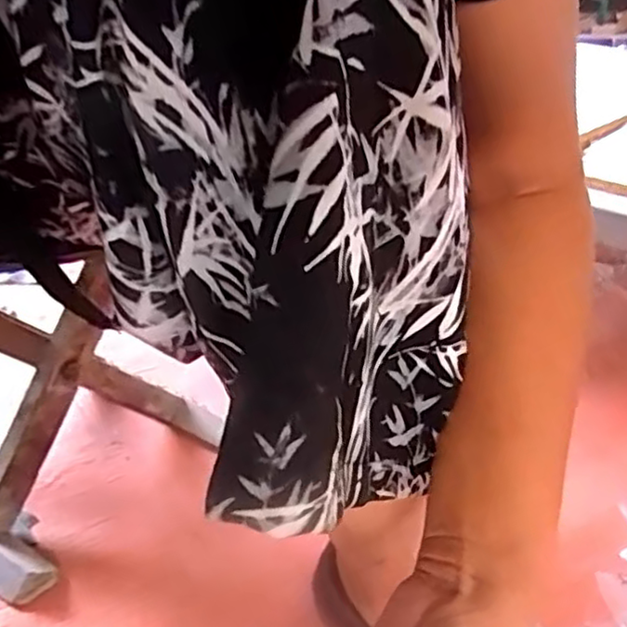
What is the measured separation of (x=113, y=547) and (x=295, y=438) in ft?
1.502

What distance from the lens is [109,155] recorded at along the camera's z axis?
0.235m

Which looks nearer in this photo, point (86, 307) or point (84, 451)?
point (86, 307)

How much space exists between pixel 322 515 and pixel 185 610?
1.190ft

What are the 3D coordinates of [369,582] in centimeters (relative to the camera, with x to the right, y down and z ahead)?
(3.4, 16.4, 38.4)

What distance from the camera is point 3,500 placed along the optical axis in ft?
1.961

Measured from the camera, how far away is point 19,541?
1.956 ft

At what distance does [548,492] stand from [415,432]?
0.226 ft

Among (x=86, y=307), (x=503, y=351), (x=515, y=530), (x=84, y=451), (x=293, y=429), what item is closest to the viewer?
(x=293, y=429)

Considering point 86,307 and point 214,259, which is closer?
point 214,259

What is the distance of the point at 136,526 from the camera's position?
0.614 metres

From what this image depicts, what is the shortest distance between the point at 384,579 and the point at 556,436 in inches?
6.48

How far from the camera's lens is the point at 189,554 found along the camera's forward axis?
57.1 cm

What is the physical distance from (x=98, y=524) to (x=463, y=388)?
0.441 meters

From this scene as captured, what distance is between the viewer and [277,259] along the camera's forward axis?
19.2 centimetres

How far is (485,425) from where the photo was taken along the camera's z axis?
11.00 inches

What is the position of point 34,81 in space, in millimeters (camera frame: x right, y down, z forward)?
(-100, -85, 300)

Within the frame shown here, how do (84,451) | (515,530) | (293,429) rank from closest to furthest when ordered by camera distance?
(293,429), (515,530), (84,451)

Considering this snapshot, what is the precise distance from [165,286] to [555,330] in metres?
0.167

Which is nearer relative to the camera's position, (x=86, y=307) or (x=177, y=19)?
(x=177, y=19)

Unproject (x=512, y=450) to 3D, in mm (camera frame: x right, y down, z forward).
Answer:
(84, 59, 264)

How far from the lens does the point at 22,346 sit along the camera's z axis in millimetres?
595

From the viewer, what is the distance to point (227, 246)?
0.244 meters
